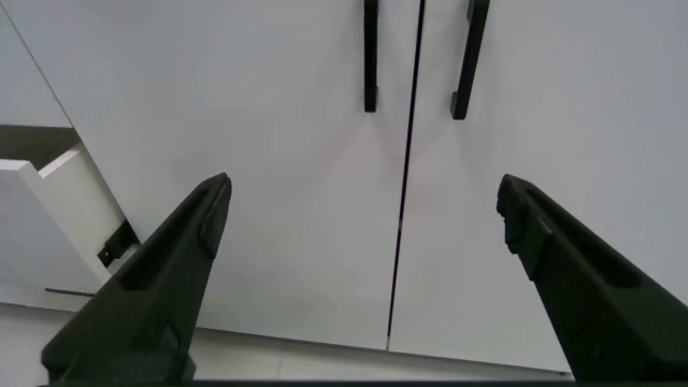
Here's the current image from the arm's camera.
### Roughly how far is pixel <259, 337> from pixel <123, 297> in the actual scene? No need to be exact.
About 26 in apart.

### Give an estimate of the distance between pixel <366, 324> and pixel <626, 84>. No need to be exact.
About 18 in.

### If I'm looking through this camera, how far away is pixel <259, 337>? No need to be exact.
Its depth is about 27 in.

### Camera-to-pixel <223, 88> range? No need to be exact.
Somewhere near 13 in.

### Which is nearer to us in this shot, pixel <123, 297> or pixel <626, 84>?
Pixel <123, 297>, I think.

